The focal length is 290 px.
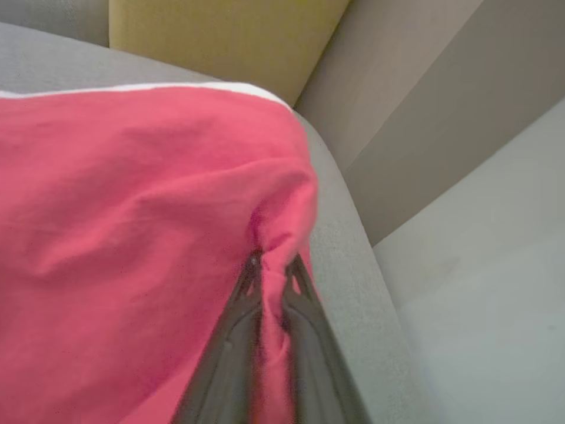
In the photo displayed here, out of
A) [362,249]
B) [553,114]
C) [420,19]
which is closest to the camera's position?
[362,249]

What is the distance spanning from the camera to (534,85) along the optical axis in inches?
14.77

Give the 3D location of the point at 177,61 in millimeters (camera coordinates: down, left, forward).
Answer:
(-211, 148, 416)

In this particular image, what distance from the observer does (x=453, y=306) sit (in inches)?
20.10

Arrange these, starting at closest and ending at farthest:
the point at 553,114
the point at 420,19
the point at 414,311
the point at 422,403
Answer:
the point at 422,403 < the point at 420,19 < the point at 553,114 < the point at 414,311

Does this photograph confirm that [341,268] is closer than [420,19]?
Yes

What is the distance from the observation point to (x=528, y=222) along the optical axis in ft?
1.44

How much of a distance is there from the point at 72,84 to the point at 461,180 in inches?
22.40

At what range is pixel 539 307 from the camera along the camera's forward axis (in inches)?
16.14

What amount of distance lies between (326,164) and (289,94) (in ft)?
0.61

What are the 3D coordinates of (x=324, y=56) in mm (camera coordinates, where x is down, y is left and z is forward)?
(-254, -68, 496)

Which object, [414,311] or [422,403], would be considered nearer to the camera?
[422,403]

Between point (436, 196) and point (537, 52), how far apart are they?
25.9cm

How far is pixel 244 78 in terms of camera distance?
17.89 inches

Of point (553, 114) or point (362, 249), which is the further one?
point (553, 114)

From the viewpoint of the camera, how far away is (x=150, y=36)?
390 millimetres

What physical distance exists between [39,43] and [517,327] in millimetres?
692

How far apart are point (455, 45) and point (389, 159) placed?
158 millimetres

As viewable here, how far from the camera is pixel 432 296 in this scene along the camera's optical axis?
542 millimetres

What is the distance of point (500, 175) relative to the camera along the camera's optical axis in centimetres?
47.7

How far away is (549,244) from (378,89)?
0.33 metres

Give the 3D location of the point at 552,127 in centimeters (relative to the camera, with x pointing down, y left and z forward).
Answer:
(-11.9, -38.0, 41.9)

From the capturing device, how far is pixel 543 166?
42.4cm
